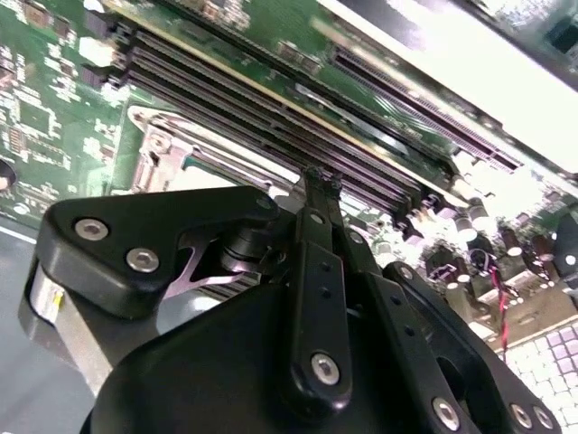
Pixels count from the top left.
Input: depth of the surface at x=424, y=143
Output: Approx. 15 cm
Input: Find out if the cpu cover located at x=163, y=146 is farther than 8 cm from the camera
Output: Yes
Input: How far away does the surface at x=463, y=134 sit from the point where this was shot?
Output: Approx. 14 cm
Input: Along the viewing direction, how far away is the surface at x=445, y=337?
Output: Approx. 10 cm
